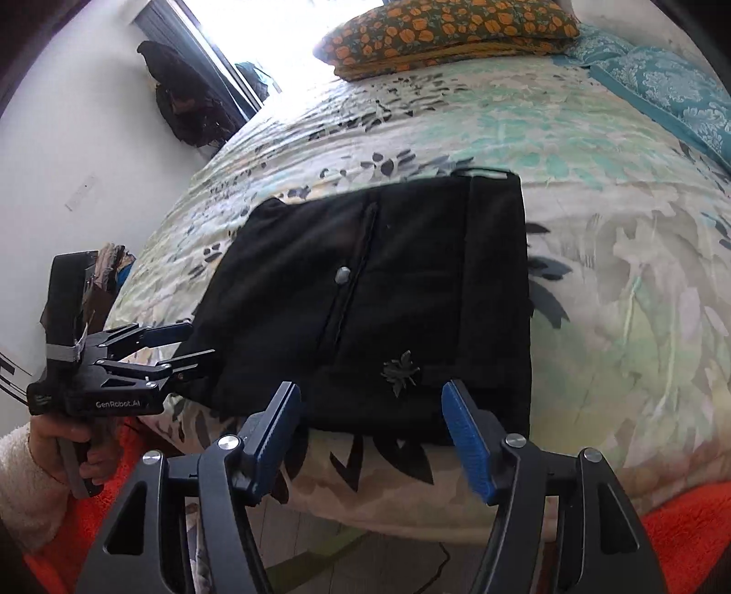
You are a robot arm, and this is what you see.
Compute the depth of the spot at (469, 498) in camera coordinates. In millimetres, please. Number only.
132
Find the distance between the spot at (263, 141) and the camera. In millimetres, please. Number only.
711
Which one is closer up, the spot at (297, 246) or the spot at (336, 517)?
spot at (336, 517)
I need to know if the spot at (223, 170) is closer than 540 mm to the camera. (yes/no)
no
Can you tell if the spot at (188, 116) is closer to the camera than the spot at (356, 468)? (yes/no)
no
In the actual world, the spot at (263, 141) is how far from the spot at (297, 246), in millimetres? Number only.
739
